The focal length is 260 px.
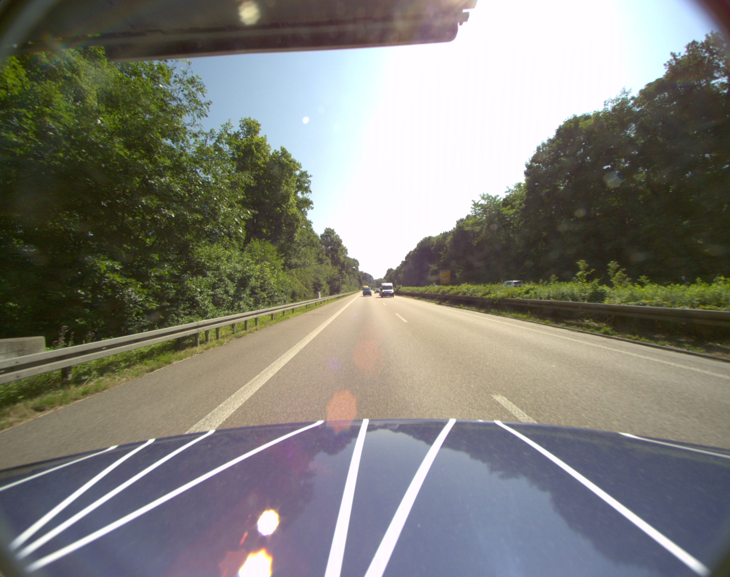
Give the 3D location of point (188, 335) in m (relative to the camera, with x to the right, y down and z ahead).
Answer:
(-4.84, 1.21, 6.99)

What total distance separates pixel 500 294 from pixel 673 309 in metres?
8.45

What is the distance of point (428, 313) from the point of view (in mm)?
16053

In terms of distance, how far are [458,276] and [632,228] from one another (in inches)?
1754

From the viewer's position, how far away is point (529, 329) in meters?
9.27

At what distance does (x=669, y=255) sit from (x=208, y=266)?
31.1 meters

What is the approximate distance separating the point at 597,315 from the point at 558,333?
1.16m

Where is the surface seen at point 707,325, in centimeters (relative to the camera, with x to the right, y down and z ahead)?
(692, 69, 521)

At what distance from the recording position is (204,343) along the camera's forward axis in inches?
313

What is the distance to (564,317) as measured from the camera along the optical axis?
30.3 ft

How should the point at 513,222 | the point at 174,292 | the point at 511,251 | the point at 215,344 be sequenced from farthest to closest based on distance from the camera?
the point at 513,222 > the point at 511,251 > the point at 174,292 > the point at 215,344

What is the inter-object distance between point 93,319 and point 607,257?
121ft

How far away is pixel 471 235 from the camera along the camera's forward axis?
59356mm

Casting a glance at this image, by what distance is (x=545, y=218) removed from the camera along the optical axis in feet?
107

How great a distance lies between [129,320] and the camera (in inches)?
307

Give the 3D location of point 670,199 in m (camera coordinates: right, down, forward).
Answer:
(26.29, -7.89, 22.19)

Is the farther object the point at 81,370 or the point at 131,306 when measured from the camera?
the point at 131,306

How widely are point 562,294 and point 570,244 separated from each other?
25701 millimetres

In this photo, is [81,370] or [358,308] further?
[358,308]

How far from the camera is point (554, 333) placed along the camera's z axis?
8.33 m

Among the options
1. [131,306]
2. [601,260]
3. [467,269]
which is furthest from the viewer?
[467,269]

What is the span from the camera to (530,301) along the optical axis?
11509 millimetres

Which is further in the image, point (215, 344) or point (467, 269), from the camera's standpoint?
point (467, 269)
